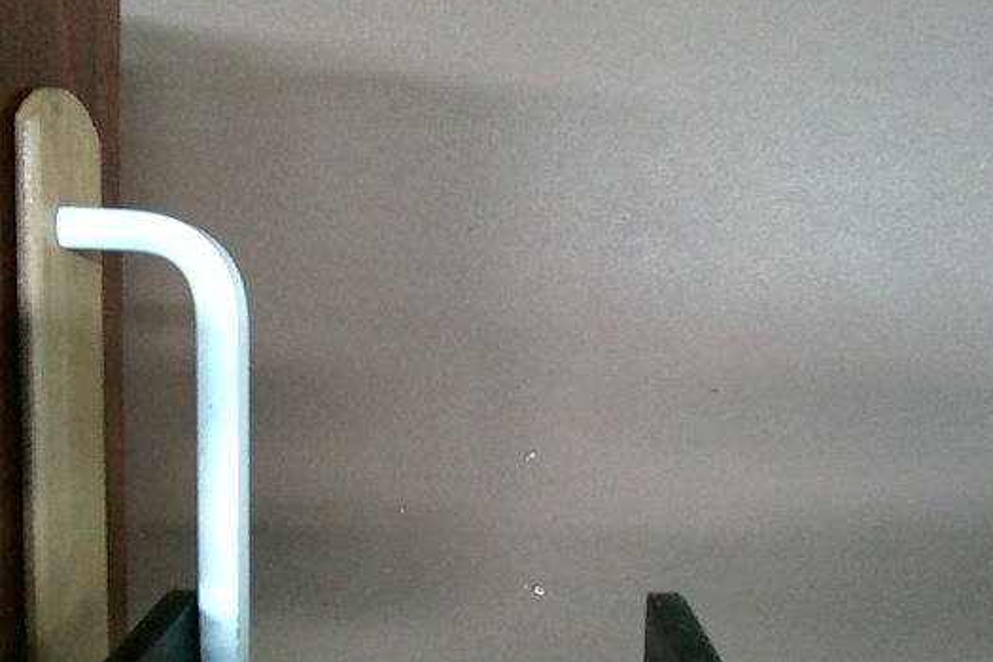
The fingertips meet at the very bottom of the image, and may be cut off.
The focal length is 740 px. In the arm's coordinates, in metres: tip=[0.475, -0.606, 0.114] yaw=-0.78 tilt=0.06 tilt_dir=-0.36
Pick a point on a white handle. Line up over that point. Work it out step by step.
White handle: pixel (218, 462)
Spot straight below the gripper: (431, 494)
Gap right in the image ≈ -0.037 m
Gap up in the image ≈ 0.045 m
Image right, in the arm's axes = (cos(yaw), sin(yaw)) = (cos(-0.78), sin(-0.78)) = (0.711, -0.703)
Image up, in the arm's axes = (-sin(yaw), cos(yaw)) = (0.703, 0.711)
Move = gap right × image right + gap up × image up = -0.037 × (0.711, -0.703) + 0.045 × (0.703, 0.711) = (0.005, 0.058) m
Target = tip + move = (0.475, -0.606) + (0.005, 0.058) = (0.480, -0.548) m
Distance to move = √(0.005² + 0.058²) = 0.058 m
Lined up before the move (within 0.02 m)? 0.058 ≥ 0.02, so no
